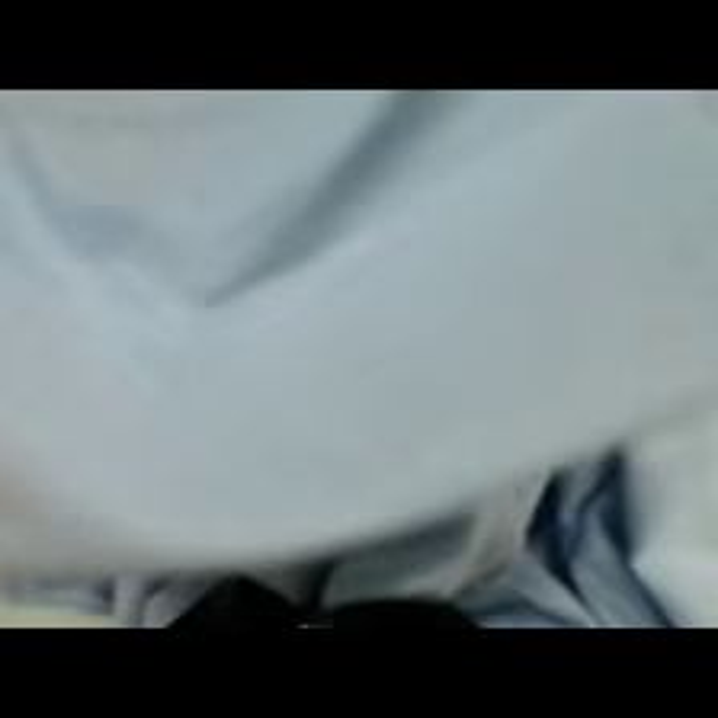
Need depth of the spot at <229, 588> from the camera.
Answer: 14.7 cm.
